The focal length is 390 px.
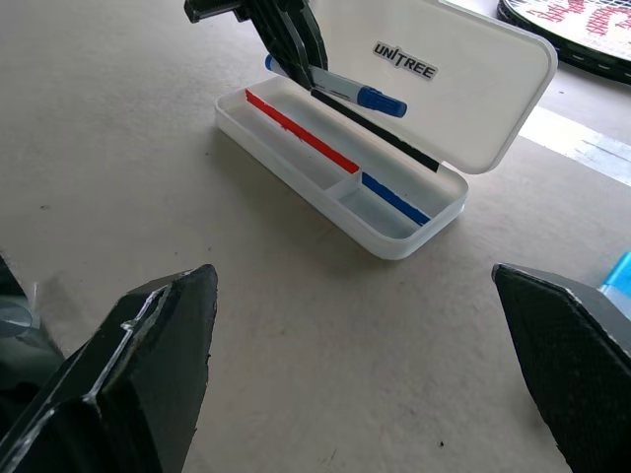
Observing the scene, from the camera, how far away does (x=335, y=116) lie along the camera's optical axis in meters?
0.327

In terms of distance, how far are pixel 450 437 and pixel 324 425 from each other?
0.056m

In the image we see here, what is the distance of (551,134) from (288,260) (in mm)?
272

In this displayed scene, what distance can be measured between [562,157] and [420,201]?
14.8cm

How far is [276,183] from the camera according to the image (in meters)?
0.275

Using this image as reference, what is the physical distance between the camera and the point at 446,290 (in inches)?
8.76

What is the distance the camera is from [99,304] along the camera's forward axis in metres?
0.209

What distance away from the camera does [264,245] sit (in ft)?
0.782

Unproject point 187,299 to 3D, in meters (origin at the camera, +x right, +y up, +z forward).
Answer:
(-0.025, -0.013, 0.080)

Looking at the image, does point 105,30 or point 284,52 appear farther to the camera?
point 105,30

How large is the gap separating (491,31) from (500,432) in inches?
8.78

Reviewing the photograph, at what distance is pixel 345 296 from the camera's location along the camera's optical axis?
218 mm

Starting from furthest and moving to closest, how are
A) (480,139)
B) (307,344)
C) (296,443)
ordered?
(480,139) → (307,344) → (296,443)

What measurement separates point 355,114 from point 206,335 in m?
0.256

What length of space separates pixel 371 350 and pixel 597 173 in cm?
24.6

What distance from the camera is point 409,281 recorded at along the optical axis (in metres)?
0.226

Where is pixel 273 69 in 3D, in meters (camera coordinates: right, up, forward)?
(-0.028, 0.129, 0.299)

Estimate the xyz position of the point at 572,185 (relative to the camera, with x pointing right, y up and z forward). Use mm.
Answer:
(198, 38, 289)

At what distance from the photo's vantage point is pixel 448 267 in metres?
0.233

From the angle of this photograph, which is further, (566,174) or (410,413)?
(566,174)

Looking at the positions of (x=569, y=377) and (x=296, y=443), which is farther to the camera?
(x=296, y=443)

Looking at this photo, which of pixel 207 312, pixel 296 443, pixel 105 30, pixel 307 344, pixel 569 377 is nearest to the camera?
pixel 569 377

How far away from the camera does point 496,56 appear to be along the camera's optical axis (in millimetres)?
234
